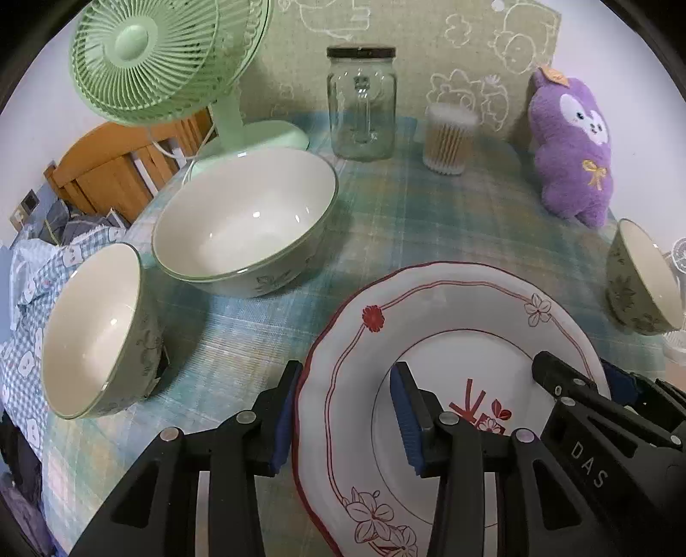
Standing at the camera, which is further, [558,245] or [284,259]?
[558,245]

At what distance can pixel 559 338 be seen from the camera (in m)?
0.120

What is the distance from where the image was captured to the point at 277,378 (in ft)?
0.515

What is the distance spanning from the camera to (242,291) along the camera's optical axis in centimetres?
13.9

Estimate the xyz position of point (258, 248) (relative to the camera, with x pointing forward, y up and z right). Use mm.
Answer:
(191, 39, -67)

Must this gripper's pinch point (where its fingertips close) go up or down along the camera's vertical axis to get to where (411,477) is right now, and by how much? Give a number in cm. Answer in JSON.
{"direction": "down", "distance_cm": 4.5}

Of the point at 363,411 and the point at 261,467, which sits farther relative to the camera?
the point at 363,411

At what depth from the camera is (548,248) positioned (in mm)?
206

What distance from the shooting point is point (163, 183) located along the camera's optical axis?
482mm

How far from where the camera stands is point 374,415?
0.113 metres

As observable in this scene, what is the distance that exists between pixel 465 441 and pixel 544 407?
0.311 feet

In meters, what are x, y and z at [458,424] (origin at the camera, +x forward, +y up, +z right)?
(0.069, -0.038, 0.034)

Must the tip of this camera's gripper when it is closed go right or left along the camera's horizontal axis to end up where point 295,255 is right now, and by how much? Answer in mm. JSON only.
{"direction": "left", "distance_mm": 25}

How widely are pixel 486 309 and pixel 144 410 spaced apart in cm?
24.7

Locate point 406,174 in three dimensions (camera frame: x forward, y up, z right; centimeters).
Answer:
(26.3, 13.8, 6.7)

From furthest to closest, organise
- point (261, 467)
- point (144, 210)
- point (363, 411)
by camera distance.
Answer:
point (144, 210) > point (363, 411) > point (261, 467)

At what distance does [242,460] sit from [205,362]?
12.8 cm

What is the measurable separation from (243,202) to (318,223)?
0.095 metres

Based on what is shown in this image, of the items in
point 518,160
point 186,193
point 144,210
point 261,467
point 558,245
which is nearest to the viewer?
point 261,467

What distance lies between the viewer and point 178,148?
41.5 cm

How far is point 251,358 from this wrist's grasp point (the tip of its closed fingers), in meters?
0.071

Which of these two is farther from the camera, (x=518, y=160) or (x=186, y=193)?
(x=518, y=160)

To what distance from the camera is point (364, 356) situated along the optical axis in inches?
4.62

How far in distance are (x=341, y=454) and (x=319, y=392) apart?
26 mm

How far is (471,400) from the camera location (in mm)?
120

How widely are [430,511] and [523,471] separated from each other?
6.0cm

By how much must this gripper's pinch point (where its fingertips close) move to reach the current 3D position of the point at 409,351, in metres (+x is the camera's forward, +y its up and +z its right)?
(0.004, 0.007, 0.034)
